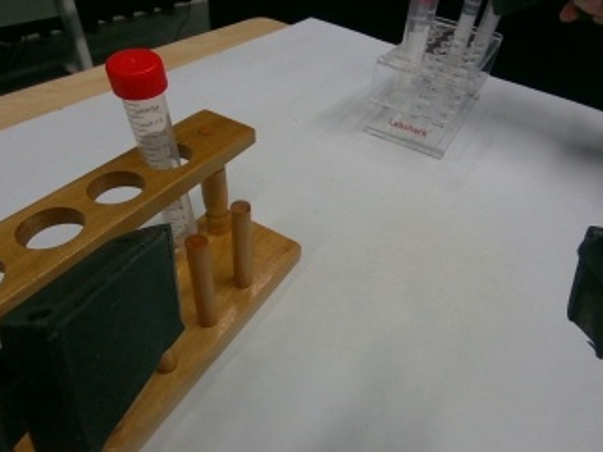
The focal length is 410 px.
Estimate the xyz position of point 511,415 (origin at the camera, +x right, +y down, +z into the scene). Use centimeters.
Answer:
(10.6, 9.6, 19.8)

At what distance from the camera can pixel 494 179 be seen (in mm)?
348

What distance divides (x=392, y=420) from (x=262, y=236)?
13.0 cm

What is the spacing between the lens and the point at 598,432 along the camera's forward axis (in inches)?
7.54

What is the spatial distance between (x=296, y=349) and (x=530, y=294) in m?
0.16

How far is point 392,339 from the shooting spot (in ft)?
0.75

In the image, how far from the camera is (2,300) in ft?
0.45

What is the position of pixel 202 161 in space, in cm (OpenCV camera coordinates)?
(-4.6, -3.0, 19.7)

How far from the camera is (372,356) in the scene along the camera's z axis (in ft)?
0.72

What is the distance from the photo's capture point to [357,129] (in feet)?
1.31

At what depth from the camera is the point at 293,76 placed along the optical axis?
47.5 centimetres

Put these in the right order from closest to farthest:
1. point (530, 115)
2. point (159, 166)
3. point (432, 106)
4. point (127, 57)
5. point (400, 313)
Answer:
point (127, 57)
point (159, 166)
point (400, 313)
point (432, 106)
point (530, 115)

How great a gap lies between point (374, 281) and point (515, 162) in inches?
8.40

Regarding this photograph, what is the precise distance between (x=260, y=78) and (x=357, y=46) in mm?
176

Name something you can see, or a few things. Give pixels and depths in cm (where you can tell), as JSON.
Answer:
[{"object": "clear plastic rack", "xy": [426, 104]}, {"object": "wooden rack", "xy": [210, 142], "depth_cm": 20.9}]

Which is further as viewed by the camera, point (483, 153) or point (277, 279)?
point (483, 153)

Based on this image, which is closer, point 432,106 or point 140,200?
point 140,200

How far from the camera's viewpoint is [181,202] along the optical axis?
8.21 inches
